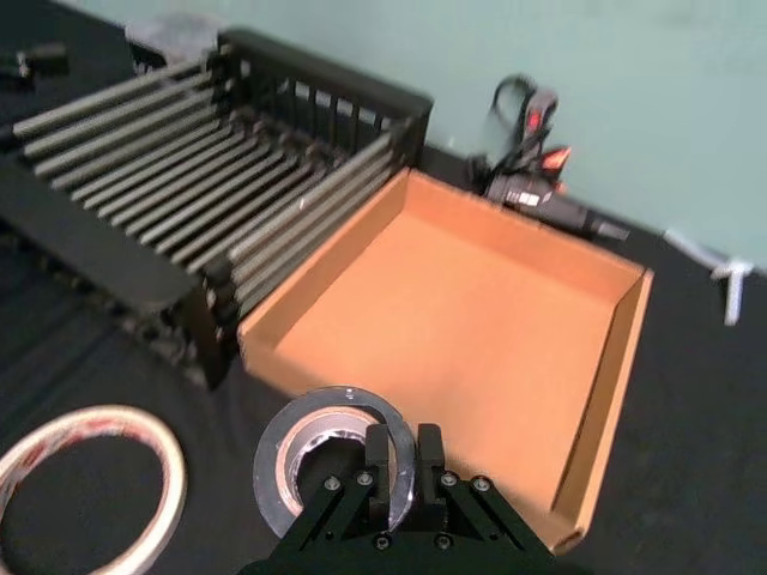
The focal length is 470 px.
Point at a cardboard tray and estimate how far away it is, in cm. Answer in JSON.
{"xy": [467, 312], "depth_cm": 33.9}
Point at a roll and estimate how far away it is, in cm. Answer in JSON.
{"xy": [314, 435], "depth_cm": 18.5}
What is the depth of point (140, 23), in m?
0.513
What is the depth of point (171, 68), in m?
0.386
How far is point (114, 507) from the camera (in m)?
0.231
